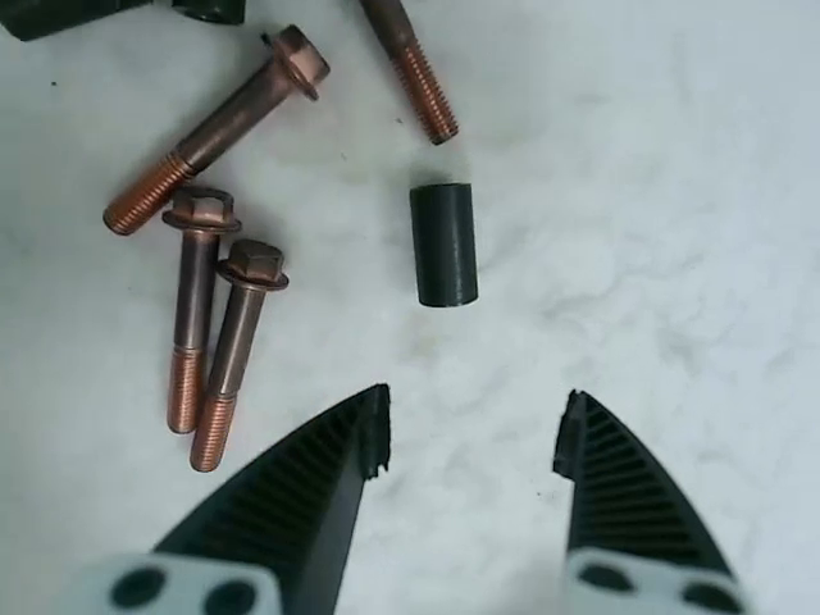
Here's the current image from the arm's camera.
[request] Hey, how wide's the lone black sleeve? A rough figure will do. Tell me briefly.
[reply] Close to 17mm.
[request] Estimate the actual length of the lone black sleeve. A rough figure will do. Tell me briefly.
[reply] Looks like 34mm.
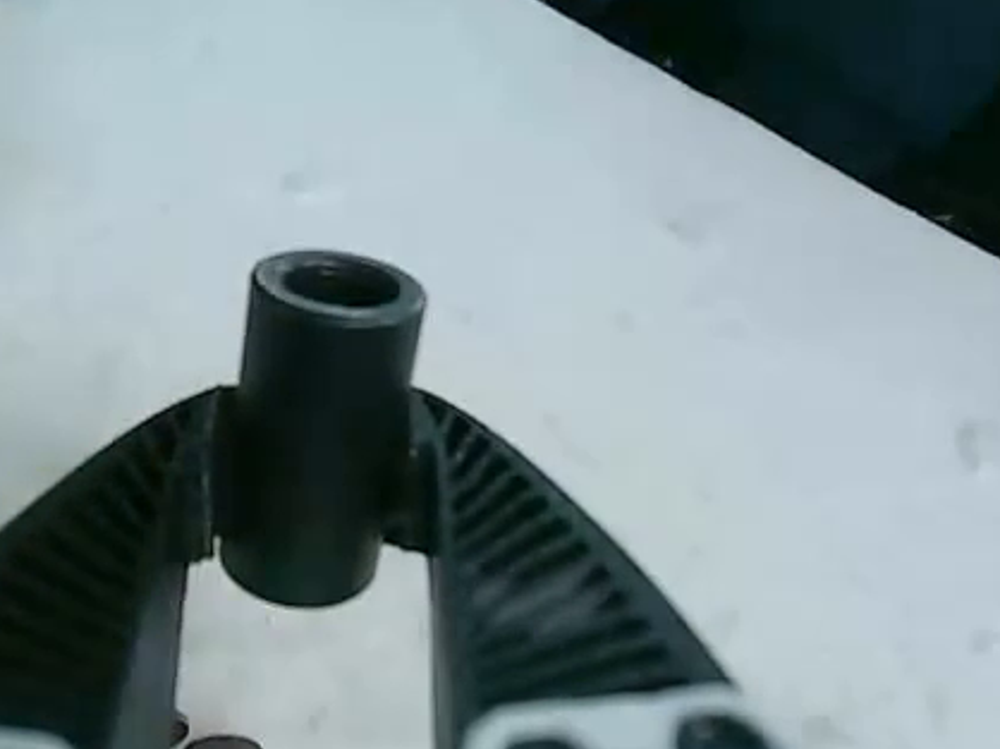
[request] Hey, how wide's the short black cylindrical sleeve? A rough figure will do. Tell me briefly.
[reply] Close to 21mm.
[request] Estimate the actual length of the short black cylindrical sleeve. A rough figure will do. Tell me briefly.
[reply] Looks like 43mm.
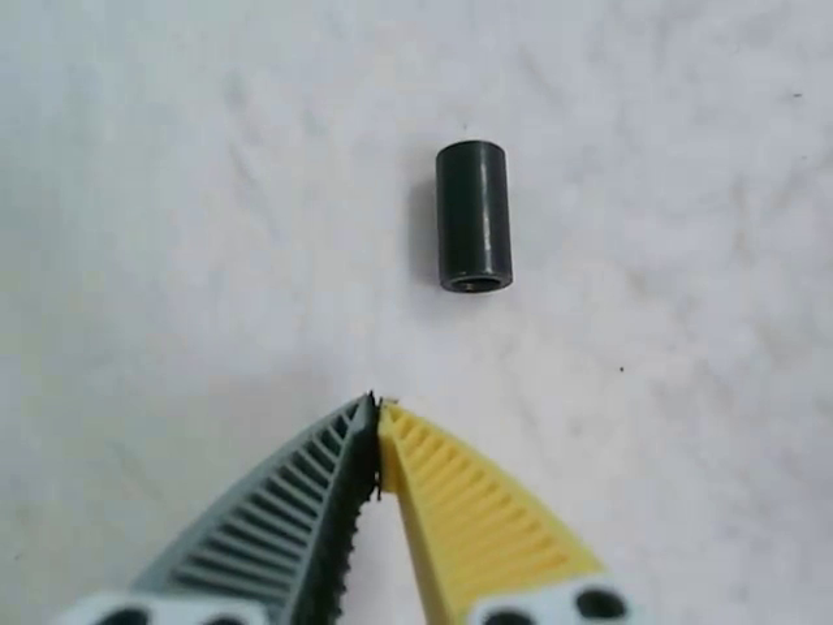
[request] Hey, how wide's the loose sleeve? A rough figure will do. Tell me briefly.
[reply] Close to 18mm.
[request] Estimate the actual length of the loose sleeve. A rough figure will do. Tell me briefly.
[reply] Looks like 38mm.
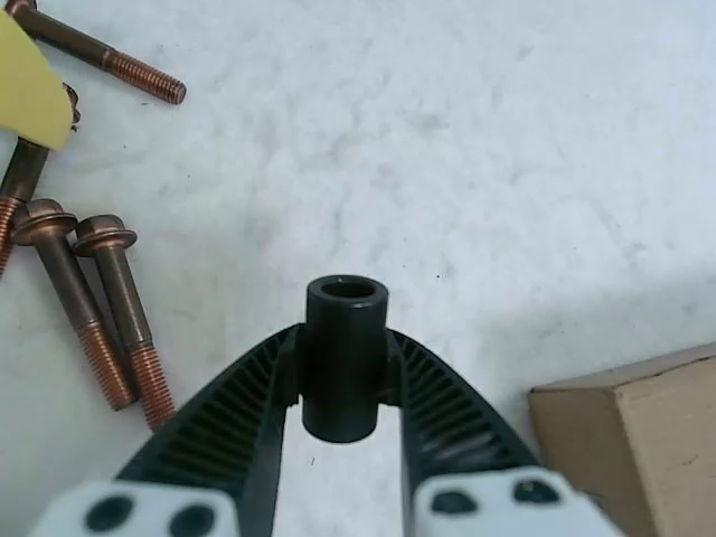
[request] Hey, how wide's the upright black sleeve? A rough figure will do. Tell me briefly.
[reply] Close to 23mm.
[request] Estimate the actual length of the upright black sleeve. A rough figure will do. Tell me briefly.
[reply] Looks like 42mm.
